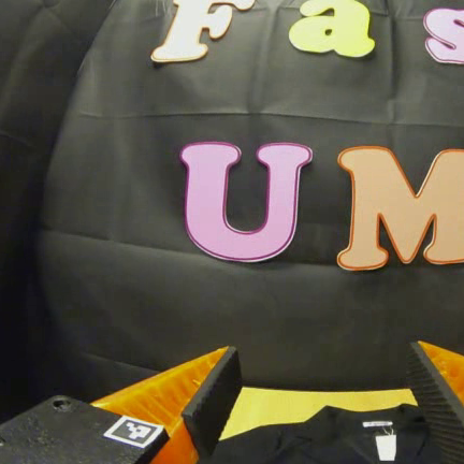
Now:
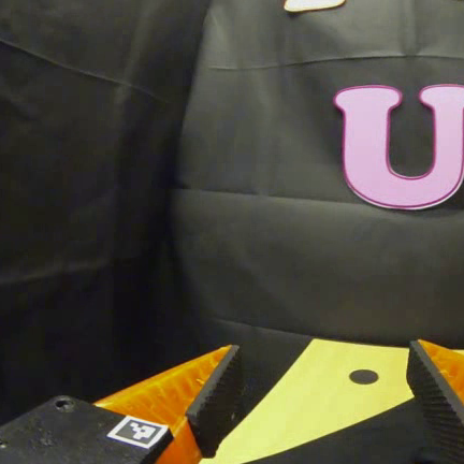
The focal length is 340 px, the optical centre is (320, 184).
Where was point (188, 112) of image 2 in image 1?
[56, 155]
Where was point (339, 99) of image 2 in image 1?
[185, 154]
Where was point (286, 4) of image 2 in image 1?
[153, 54]
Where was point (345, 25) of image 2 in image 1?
[201, 78]
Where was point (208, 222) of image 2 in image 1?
[68, 264]
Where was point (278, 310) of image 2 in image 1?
[133, 348]
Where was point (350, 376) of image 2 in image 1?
hidden
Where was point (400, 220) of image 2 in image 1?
[237, 271]
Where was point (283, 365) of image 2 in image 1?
hidden
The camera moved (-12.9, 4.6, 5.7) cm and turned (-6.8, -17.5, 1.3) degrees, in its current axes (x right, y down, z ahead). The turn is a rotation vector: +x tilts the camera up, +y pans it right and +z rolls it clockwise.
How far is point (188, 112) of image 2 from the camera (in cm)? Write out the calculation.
Match in image 1: (56, 155)
Lens distortion: too large to triangulate
Depth ≈ 85.7 cm
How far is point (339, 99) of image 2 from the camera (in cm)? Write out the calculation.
Match in image 1: (185, 154)
Lens distortion: too large to triangulate
Depth ≈ 74.4 cm
